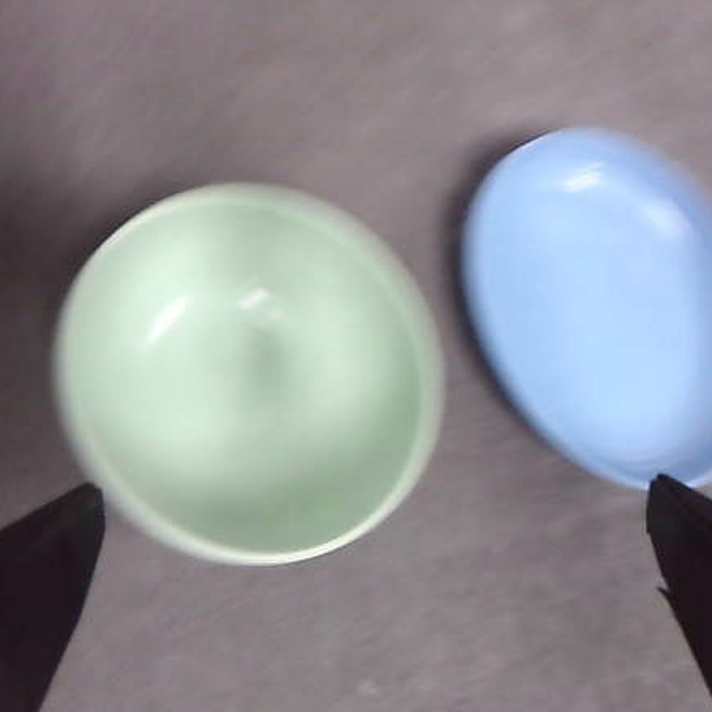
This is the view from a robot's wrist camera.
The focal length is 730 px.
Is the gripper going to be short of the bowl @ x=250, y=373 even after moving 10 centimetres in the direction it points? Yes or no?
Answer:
Yes.
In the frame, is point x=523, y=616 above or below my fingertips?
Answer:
Below.
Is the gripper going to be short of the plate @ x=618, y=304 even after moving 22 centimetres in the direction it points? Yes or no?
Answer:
Yes.
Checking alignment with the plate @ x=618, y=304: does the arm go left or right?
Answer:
Right.
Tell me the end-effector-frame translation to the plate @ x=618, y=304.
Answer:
Right: 13.5 centimetres, down: 6.5 centimetres, forward: 29.0 centimetres.
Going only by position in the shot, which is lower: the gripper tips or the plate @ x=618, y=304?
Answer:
The gripper tips.
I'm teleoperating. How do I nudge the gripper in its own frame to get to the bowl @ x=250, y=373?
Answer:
Left: 5.7 centimetres, down: 6.1 centimetres, forward: 18.6 centimetres.
